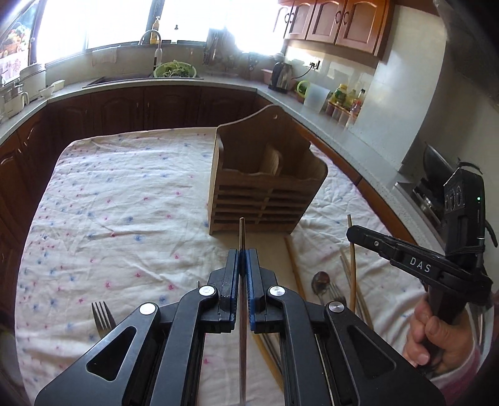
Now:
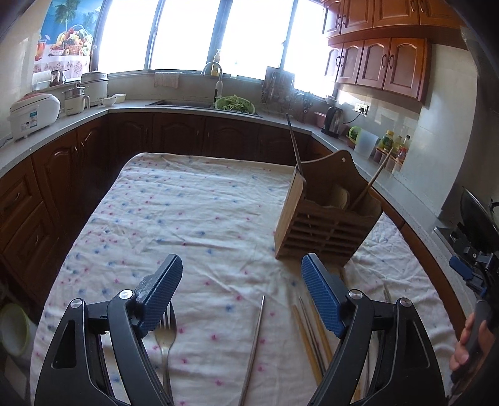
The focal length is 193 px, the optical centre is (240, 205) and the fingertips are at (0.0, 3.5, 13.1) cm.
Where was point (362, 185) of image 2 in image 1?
[299, 144]
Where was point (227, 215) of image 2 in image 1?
[156, 193]
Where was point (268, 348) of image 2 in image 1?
[209, 339]
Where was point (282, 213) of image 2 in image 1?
[210, 184]
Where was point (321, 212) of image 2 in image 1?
[248, 181]
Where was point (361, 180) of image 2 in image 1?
[300, 138]
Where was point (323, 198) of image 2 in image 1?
[255, 163]
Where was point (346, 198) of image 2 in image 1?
[277, 162]
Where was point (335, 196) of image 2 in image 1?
[266, 160]
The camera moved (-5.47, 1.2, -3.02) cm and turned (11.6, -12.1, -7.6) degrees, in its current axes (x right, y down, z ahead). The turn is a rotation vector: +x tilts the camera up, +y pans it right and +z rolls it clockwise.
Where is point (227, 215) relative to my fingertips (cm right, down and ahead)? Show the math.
Match in image 1: (156, 193)
Lens distortion: too large to triangulate
Estimated depth ~ 37.2 cm
Right of the camera ~ -2.4 cm
Down from the camera ~ 2.1 cm
Offset = (right, down, depth) - fingertips = (-2.4, 2.1, 37.2) - (0.0, 3.5, 13.1) = (-2.4, -1.4, 24.1) cm
Is that point where the fingertips would close? no
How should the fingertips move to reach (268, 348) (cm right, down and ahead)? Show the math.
Match in image 1: (209, 339)
Lens distortion: too large to triangulate
Estimated depth ~ 18.0 cm
Right of the camera ~ 3.3 cm
Down from the camera ~ 16.9 cm
Offset = (right, down, depth) - fingertips = (3.3, 16.9, 18.0) - (0.0, 3.5, 13.1) = (3.3, 13.4, 4.9) cm
Is that point where the fingertips would close? no
